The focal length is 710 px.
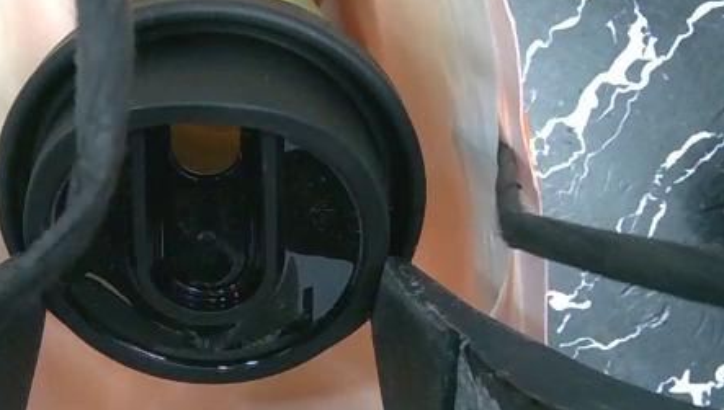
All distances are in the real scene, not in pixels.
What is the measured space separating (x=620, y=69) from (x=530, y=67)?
0.144ft

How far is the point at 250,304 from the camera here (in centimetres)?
14.0

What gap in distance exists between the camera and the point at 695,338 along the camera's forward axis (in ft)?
1.336

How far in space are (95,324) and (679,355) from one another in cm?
35.2

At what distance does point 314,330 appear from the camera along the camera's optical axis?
145 mm

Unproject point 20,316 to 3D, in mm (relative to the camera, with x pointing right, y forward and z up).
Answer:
(-62, 121, -20)

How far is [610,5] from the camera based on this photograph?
0.373m

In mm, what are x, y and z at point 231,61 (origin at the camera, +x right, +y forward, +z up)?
(-23, 122, 25)

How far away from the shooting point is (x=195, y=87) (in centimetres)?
11.6

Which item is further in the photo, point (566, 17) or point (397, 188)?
point (566, 17)

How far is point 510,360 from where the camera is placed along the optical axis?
0.302ft

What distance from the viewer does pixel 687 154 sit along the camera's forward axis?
1.276ft

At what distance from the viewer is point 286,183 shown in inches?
5.20

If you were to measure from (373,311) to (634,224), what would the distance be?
0.283 m

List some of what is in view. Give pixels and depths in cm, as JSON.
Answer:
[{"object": "black lid", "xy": [211, 211], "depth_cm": 13.6}]

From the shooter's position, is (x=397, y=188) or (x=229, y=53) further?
(x=397, y=188)

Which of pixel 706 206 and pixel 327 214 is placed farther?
pixel 706 206

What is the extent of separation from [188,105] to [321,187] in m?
0.031
